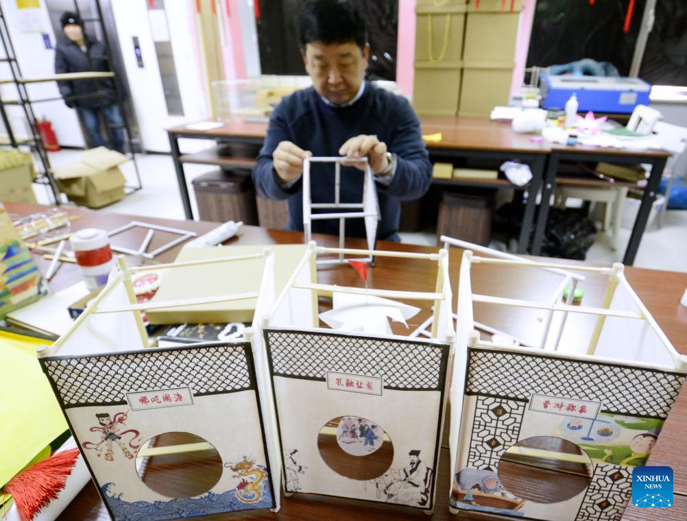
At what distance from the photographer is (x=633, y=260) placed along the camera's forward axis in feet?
7.79

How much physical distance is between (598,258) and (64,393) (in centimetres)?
289

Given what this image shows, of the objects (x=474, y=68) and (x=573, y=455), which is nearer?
(x=573, y=455)

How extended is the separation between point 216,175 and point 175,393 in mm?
2662

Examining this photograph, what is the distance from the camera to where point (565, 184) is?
2.36 meters

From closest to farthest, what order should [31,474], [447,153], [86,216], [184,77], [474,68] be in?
[31,474] < [86,216] < [447,153] < [474,68] < [184,77]

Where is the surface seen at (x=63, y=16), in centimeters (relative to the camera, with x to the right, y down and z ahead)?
(-262, -228, 394)

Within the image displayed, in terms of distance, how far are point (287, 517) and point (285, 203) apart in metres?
2.31

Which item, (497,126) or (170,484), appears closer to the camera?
(170,484)

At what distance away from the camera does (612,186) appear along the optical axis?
2.31 metres

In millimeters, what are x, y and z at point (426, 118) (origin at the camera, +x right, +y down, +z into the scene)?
(607, -1045, 3094)

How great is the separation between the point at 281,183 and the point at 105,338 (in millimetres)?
897

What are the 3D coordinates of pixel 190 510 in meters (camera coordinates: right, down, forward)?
(-0.19, 0.31, 0.52)

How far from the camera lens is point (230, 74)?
168 inches

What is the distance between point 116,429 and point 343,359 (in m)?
0.26

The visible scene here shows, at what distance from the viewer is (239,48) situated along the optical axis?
4.21 metres

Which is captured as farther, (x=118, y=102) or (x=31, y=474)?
(x=118, y=102)

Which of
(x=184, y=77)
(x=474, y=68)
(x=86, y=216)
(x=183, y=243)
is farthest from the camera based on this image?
(x=184, y=77)

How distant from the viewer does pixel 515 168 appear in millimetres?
2400

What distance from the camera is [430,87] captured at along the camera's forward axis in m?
3.09

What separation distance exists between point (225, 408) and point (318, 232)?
1.12m

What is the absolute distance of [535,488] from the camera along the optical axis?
0.53 metres

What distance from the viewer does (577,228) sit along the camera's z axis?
8.38ft
